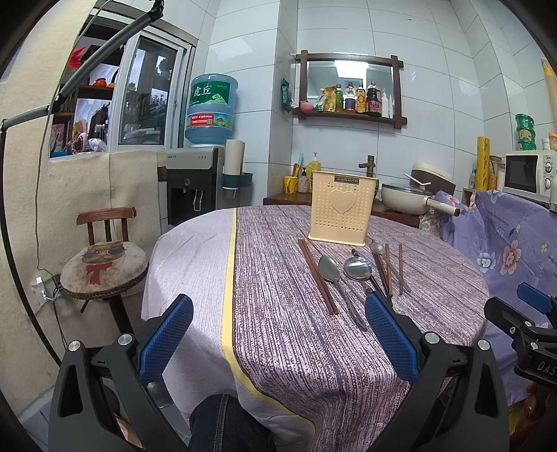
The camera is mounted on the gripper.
Give me the depth of the wooden-handled spoon seen at (358, 268).
1) 31.1 centimetres
2) 15.1 centimetres
3) 64.1 centimetres
4) 132.1 centimetres

1)

Order the large spoon seen at (329, 268) and the wooden stool seen at (104, 268) by distance to the camera: which is closest?
1) the wooden stool
2) the large spoon

2)

Let me know the depth of the small spoon seen at (377, 247).
1) 88.1 centimetres
2) 44.5 centimetres

2)

What's the camera-distance offset of the surface at (237, 89) beyond the cream utensil holder seen at (342, 208)?
1) 57.9 centimetres
2) 159.7 centimetres
3) 265.2 centimetres
4) 96.1 centimetres

1)

If I'm looking through this camera, how far away is the surface at (450, 268)?
1) 33.9 centimetres
2) 16.4 centimetres

1)

The surface at (344, 111) is less than 300 centimetres from camera, true?
1) No
2) Yes

2)

